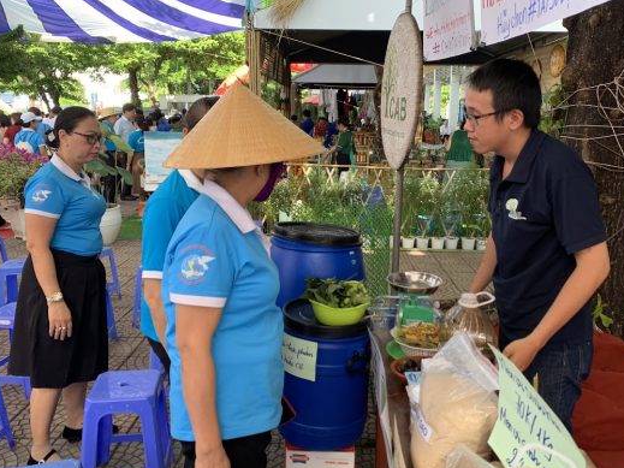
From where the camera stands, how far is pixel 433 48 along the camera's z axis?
3.03m

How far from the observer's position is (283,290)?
2.49m

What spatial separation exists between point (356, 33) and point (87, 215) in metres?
7.04

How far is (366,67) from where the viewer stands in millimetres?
13631

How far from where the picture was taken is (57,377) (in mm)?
2497

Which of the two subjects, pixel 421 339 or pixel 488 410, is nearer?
pixel 488 410

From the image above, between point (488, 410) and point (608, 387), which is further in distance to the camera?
point (608, 387)

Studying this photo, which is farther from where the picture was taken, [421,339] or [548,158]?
[421,339]

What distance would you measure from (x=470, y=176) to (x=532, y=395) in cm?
613

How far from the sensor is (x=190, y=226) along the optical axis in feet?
4.47

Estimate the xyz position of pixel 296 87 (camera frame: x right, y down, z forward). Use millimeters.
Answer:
(-483, -4576, 16059)

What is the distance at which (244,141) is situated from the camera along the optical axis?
4.77ft

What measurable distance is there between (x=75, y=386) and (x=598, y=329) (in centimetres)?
310

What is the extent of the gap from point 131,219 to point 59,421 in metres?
6.27

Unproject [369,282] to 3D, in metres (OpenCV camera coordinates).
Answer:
(0.40, 0.33, 3.54)

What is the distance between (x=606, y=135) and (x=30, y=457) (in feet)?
11.4

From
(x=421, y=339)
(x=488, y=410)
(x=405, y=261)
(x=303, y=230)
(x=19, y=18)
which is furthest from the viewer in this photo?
(x=19, y=18)

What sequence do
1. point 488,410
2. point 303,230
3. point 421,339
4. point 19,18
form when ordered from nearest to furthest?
point 488,410 < point 421,339 < point 303,230 < point 19,18

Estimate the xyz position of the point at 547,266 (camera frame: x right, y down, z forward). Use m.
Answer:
(0.78, 0.11, 1.68)

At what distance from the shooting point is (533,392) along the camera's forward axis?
102 cm

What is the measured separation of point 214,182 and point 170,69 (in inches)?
1414

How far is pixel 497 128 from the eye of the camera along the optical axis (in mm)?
1679

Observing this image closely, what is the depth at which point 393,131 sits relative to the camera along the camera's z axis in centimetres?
267
